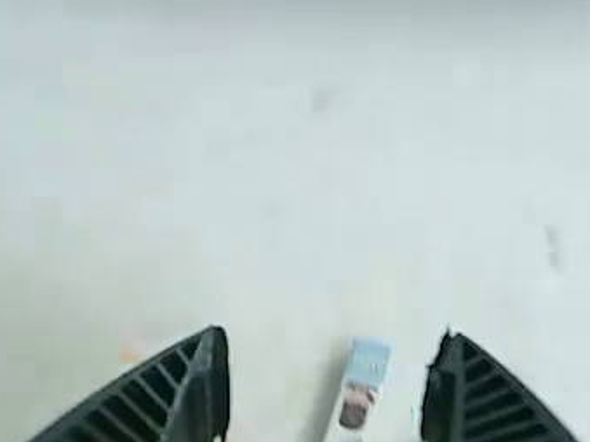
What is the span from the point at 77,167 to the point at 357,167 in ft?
0.475

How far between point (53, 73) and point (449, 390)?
36.7 cm

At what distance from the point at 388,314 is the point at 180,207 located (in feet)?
0.381

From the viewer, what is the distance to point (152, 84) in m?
0.431

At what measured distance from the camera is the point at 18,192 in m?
0.399

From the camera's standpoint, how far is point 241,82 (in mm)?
424

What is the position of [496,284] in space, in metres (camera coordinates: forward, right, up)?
(0.341, 0.087, -0.027)

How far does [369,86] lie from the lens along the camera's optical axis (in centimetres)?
41.1

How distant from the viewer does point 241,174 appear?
1.276 ft

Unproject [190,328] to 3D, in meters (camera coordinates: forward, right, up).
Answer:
(0.345, -0.046, -0.047)

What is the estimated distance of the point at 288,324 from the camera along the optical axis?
1.117 ft

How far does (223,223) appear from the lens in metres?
0.374

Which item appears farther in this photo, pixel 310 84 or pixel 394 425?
pixel 310 84

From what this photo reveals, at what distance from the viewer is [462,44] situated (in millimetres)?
419

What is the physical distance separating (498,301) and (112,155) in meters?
0.206

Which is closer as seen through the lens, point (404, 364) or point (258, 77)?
point (404, 364)
